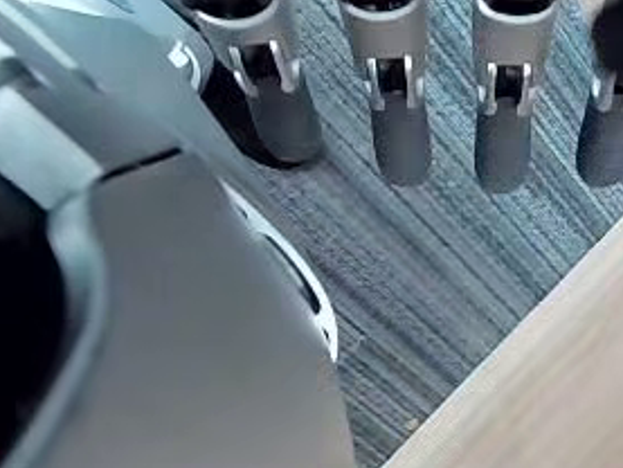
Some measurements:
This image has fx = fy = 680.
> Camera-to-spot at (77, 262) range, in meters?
about 0.109 m
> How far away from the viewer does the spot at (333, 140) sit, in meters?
about 0.591 m
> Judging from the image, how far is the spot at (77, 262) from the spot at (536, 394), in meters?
about 0.561 m
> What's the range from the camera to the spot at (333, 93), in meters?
about 0.582 m
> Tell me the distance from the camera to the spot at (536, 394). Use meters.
about 0.597 m
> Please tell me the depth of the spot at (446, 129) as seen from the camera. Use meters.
about 0.599 m
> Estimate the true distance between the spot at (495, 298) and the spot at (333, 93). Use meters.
about 0.243 m
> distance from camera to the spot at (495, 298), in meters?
about 0.645 m
